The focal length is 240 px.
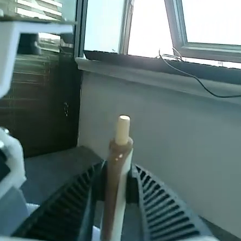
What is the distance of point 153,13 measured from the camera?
0.750 metres

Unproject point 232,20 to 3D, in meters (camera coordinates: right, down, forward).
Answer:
(0.301, -0.269, 0.649)

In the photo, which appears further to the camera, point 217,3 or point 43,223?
point 217,3

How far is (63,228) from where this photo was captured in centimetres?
8.4

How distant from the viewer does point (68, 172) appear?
59.9 centimetres

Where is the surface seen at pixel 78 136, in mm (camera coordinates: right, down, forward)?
(-133, 50, 788)

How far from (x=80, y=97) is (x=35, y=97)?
0.130 m

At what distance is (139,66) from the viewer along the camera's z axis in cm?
52.2

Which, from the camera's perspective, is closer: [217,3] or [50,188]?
[50,188]

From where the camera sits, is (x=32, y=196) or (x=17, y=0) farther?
(x=17, y=0)

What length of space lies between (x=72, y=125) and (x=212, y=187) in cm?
46.1

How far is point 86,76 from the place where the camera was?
0.711 metres

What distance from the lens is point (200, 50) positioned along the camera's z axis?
2.438ft

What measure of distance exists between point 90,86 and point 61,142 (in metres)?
0.198

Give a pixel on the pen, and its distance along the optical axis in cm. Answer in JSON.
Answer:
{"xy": [115, 176], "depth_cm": 12.0}

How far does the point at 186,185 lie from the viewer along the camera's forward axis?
19.92 inches

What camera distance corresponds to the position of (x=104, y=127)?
685 mm

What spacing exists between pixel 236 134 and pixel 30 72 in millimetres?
522
